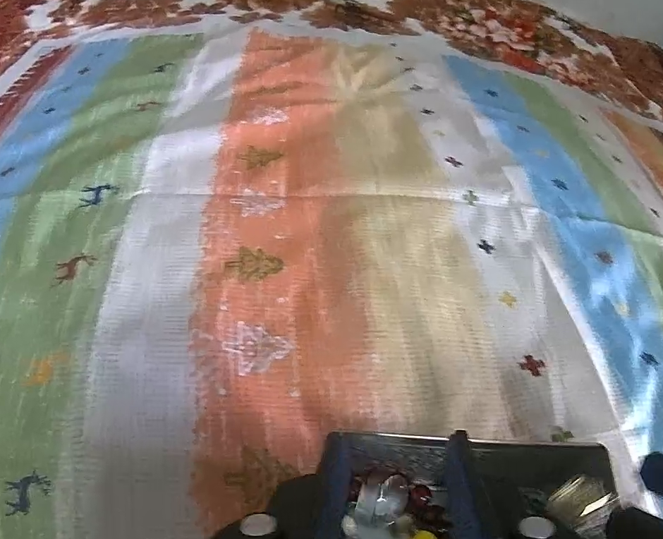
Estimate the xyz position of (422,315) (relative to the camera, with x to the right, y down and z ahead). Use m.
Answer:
(0.063, 0.032, 0.298)

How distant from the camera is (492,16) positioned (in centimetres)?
81.9

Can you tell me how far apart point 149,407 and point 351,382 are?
123mm

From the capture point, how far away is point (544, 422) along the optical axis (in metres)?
0.250

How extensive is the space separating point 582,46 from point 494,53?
1.142 feet

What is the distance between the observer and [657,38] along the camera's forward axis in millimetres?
917

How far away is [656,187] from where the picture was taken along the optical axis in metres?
0.545

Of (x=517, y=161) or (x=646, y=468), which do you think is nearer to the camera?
(x=646, y=468)

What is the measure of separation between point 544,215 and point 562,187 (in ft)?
0.274

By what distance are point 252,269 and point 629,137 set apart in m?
0.743

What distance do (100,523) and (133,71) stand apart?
0.526m

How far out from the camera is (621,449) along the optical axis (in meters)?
0.235

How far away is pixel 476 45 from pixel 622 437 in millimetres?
749

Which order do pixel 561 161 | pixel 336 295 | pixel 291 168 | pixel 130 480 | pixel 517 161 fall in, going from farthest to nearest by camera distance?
pixel 561 161, pixel 517 161, pixel 291 168, pixel 336 295, pixel 130 480

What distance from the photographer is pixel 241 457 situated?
0.216 meters

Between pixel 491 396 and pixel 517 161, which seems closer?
pixel 491 396

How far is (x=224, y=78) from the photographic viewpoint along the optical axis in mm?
494

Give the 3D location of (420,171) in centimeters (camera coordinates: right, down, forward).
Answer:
(8.4, -9.6, 40.8)

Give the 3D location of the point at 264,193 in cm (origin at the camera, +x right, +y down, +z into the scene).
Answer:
(-5.8, -6.5, 36.3)

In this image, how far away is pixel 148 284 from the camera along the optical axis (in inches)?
11.14

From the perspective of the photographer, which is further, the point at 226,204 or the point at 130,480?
the point at 226,204

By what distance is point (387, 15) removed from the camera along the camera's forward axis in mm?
739

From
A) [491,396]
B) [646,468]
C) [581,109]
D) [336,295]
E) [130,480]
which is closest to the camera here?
[646,468]
